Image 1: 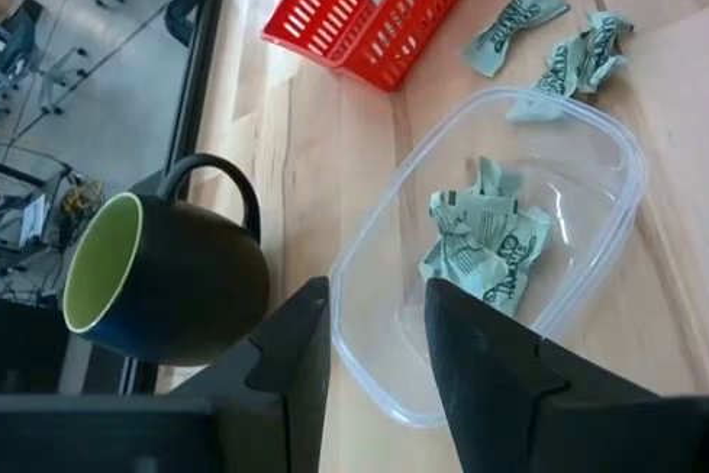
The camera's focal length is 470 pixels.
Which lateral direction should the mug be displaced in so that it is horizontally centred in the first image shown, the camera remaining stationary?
right
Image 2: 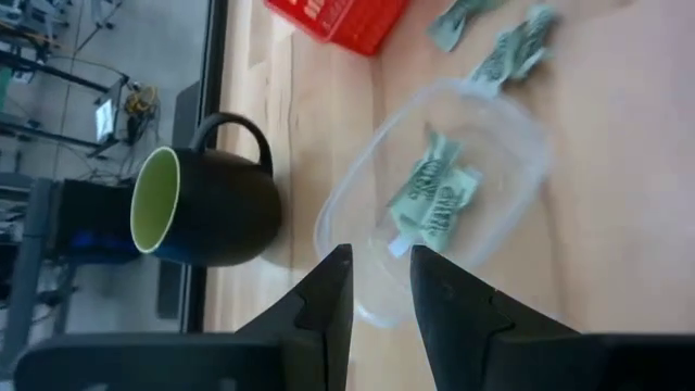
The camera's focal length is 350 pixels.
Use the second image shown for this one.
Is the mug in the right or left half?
left
